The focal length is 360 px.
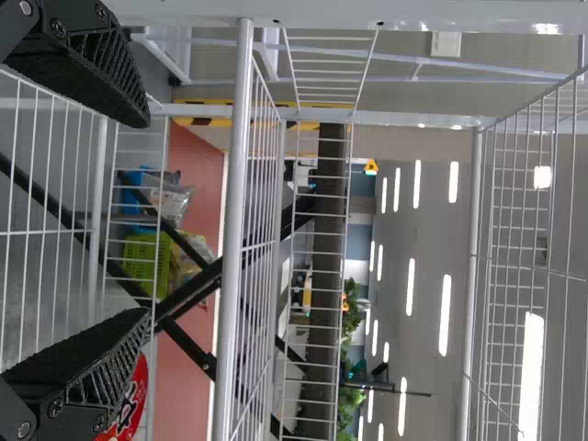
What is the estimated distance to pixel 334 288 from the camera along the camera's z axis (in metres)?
0.524

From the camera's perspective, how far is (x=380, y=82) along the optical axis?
4.900ft

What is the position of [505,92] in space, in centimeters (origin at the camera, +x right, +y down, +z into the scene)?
(85.4, -50.2, 143.8)

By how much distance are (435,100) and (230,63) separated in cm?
88.8

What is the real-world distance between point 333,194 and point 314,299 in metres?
0.158

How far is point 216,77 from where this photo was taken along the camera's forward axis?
5.209 feet

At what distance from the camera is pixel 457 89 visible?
4.792 ft

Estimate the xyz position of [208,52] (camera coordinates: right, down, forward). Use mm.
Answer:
(-378, -730, 1595)

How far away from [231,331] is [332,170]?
306 mm

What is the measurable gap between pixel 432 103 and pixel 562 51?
0.529 m

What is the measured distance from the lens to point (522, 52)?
1.429m

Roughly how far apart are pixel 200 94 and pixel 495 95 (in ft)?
4.074

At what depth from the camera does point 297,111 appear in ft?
1.690

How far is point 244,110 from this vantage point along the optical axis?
10.92 inches

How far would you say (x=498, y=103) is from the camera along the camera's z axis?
144.2cm

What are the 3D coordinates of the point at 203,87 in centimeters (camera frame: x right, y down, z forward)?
(-40.0, -57.6, 160.3)

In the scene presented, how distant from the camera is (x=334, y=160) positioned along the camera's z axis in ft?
1.697
